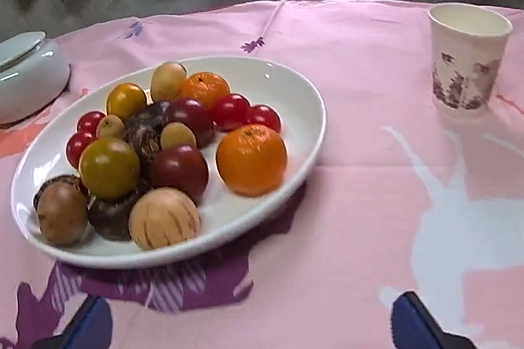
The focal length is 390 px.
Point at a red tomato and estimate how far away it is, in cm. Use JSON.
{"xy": [228, 110], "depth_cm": 30.9}
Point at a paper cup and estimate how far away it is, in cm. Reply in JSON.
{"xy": [467, 36], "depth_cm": 24.1}
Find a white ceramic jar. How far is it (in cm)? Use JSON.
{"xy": [22, 73], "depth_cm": 39.8}
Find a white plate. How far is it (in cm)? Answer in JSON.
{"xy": [264, 82], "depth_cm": 34.4}
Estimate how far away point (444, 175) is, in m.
0.255
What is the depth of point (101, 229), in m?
0.238
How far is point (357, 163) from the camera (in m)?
0.279
